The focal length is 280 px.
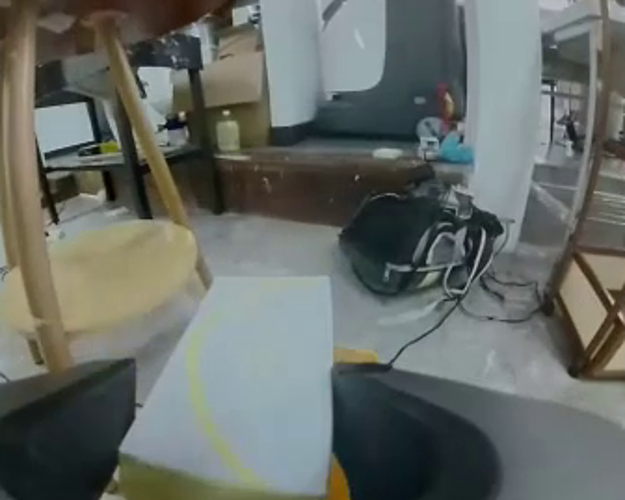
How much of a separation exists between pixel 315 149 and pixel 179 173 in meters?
0.740

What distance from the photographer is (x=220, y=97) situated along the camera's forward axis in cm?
120.4

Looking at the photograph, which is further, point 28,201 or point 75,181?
point 75,181

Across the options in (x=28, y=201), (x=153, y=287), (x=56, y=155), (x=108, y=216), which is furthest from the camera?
(x=56, y=155)

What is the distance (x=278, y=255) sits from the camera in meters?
1.008

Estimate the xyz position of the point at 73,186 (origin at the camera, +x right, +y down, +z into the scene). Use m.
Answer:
(-1.935, -0.507, 1.714)

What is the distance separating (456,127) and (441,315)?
92.2 centimetres

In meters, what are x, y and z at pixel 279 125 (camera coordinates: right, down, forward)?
(-0.138, -0.607, 1.293)

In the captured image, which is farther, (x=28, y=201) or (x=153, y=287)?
(x=153, y=287)

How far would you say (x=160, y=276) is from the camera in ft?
1.300

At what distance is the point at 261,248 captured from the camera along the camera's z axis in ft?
3.466

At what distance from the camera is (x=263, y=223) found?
1.241 m

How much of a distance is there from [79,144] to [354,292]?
136.59 inches

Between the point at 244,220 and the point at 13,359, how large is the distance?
104.5 cm

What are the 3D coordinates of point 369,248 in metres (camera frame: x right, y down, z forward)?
(0.152, -0.004, 0.778)

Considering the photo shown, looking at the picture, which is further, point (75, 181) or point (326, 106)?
point (75, 181)

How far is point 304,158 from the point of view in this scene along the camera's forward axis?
3.704 ft

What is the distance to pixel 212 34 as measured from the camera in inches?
73.22

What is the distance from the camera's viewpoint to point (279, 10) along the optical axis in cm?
101.9

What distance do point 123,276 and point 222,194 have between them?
39.75 inches

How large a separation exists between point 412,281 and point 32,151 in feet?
2.523

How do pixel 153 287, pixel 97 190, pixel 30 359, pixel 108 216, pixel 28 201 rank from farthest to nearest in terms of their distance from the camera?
1. pixel 97 190
2. pixel 108 216
3. pixel 30 359
4. pixel 153 287
5. pixel 28 201

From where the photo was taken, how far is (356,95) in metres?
1.315
